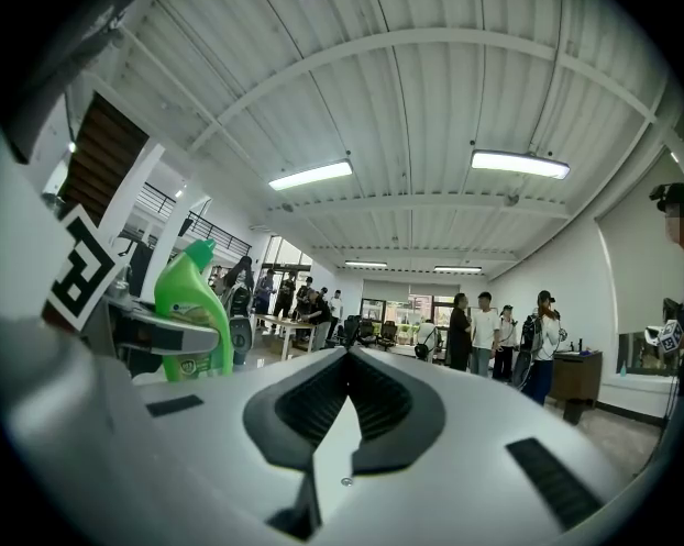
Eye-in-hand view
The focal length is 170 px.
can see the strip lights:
1.
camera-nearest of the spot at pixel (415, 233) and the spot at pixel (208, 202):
spot at pixel (415, 233)
